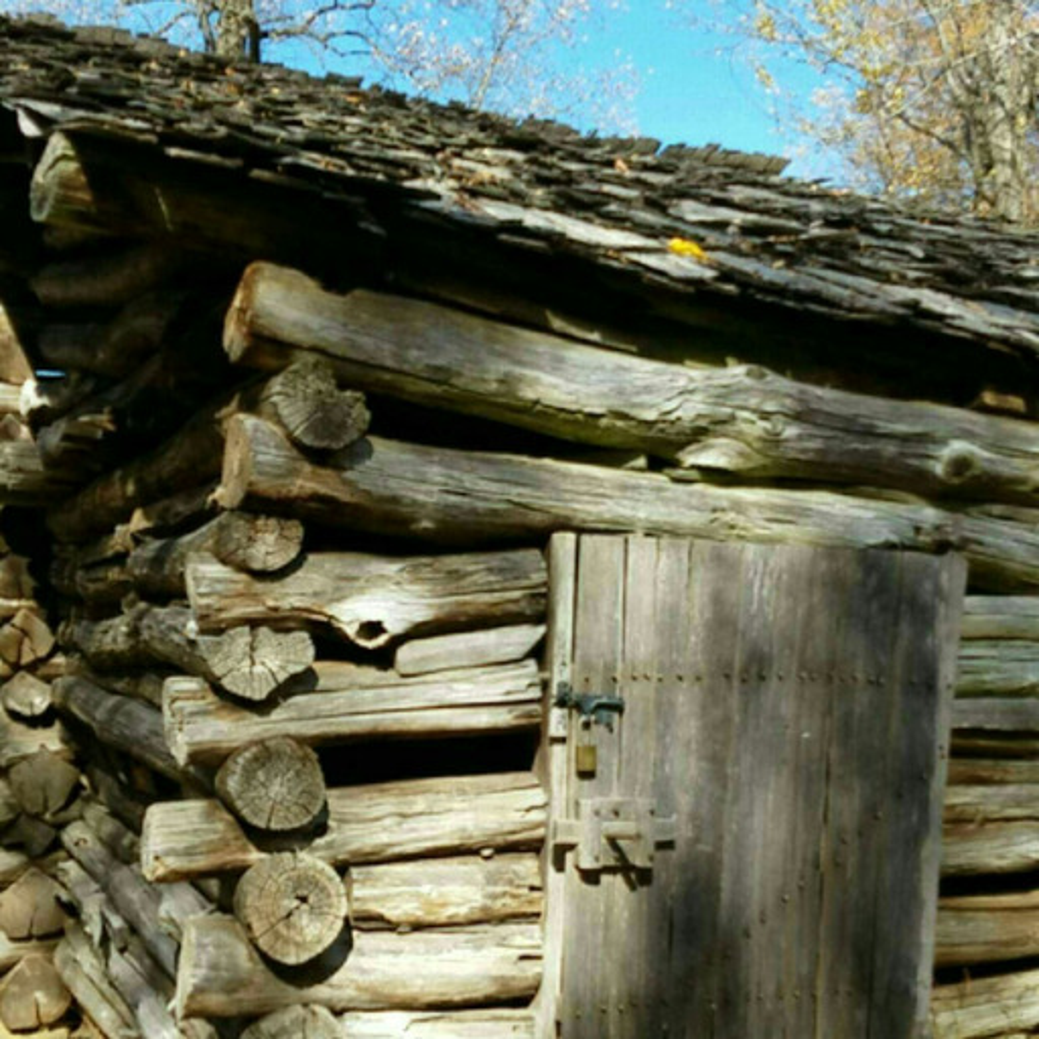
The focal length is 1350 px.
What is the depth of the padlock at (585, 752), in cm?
426.6
